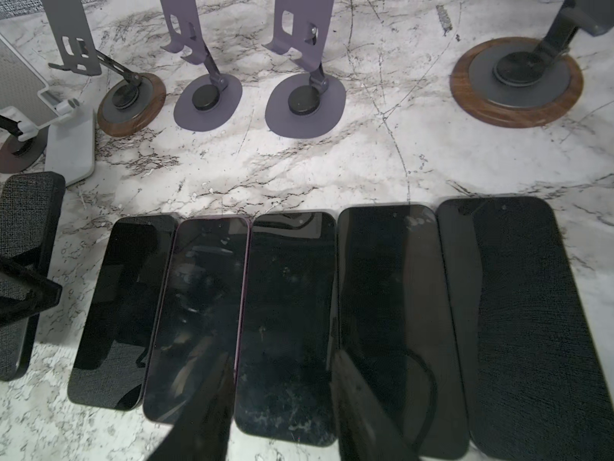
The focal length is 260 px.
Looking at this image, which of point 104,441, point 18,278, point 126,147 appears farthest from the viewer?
point 126,147

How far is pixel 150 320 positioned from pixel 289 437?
0.13 meters

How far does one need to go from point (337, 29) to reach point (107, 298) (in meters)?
0.36

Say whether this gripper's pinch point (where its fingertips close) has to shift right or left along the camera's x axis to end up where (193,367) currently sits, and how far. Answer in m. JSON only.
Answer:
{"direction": "left", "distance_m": 0.073}

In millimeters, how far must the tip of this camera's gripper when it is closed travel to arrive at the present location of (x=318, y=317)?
93

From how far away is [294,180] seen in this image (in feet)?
0.78

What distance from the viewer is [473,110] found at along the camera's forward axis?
0.763 ft

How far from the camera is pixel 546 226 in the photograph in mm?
189

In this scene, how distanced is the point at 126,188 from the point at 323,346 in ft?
0.82

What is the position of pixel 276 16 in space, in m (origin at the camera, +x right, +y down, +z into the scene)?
(-0.026, -0.168, 0.209)

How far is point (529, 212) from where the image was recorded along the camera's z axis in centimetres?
19.3

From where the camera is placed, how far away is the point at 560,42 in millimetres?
213

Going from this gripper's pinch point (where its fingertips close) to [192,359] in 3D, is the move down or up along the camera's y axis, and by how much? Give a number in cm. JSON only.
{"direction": "down", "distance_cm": 4.3}

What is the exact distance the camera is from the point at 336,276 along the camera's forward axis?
194 millimetres

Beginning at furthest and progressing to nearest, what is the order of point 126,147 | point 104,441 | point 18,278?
point 126,147 > point 104,441 > point 18,278

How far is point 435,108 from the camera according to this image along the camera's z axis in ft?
0.80

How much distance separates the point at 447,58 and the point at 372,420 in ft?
1.00

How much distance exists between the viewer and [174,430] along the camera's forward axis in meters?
0.06

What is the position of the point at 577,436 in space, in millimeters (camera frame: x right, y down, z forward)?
(139, 100, 154)

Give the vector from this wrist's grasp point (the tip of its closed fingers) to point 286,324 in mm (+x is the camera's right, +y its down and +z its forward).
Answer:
(-5, 16, 91)

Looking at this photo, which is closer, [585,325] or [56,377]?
[585,325]

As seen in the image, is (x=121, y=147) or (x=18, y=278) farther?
(x=121, y=147)

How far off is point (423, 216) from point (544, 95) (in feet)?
0.46

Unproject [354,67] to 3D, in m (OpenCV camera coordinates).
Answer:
(0.049, -0.162, 0.274)

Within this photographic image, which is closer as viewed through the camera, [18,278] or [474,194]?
[18,278]

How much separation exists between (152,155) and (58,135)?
0.496ft

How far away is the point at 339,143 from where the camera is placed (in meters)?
0.24
